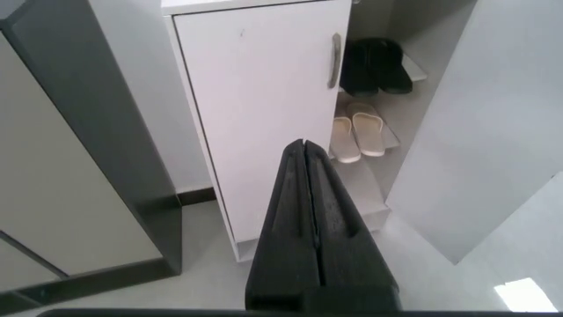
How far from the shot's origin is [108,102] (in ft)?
1.889

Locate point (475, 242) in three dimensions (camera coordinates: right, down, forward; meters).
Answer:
(0.444, 0.181, 0.653)

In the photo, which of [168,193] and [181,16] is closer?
[181,16]

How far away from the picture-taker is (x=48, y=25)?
41.7cm

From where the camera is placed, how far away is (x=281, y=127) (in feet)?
1.749

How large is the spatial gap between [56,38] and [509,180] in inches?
31.34

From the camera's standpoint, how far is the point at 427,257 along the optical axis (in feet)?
3.041

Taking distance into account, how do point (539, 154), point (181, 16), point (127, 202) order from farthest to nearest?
point (127, 202) > point (539, 154) > point (181, 16)

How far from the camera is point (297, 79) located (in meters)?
0.464

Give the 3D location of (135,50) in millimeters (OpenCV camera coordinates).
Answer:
(-322, -250, 643)

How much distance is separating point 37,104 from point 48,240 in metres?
0.378

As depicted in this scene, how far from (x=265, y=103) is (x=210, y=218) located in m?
0.665

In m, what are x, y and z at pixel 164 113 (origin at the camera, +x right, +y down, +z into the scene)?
(-0.311, -0.133, 0.780)

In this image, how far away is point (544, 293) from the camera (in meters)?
0.856

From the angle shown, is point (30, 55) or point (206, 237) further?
point (206, 237)

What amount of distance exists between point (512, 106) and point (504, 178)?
141 millimetres

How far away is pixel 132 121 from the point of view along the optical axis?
0.697 meters

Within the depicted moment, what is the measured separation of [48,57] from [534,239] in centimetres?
136.0

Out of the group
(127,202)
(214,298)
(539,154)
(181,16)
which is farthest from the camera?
(214,298)

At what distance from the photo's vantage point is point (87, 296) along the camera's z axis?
867 mm

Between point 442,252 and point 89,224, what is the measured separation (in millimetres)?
854

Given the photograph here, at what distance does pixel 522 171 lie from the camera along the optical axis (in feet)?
1.654
